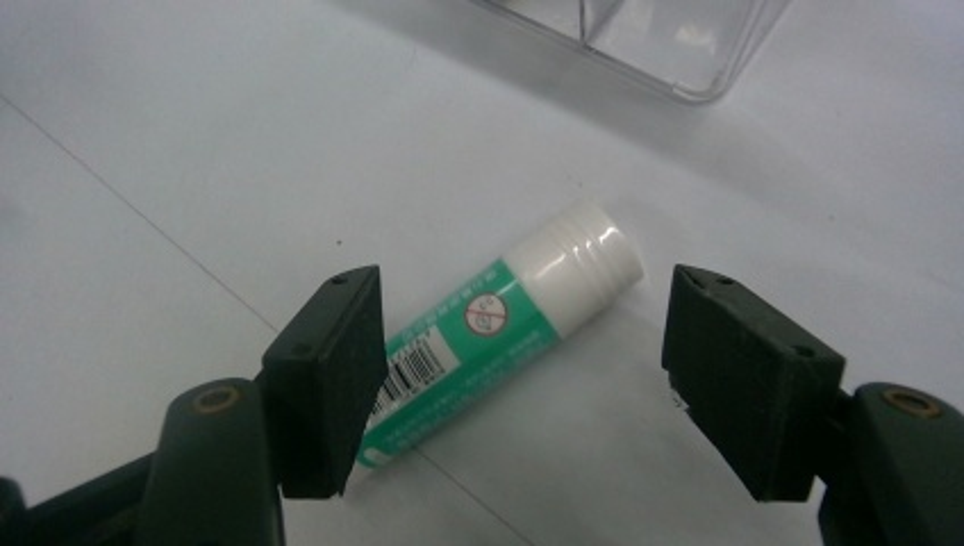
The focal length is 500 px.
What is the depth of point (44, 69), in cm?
20.2
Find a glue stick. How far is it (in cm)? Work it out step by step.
Position in the image: (553, 280)
Opposite edges: (452, 294), (508, 372)
Apparent size = √((508 - 452)² + (372 - 294)²) = 96 px
Real size ≈ 2.3 cm
Depth = focal length · real size / apparent size = 500 · 2.3 / 96 = 12.0 cm
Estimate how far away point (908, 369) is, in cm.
11.6
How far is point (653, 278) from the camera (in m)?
0.133
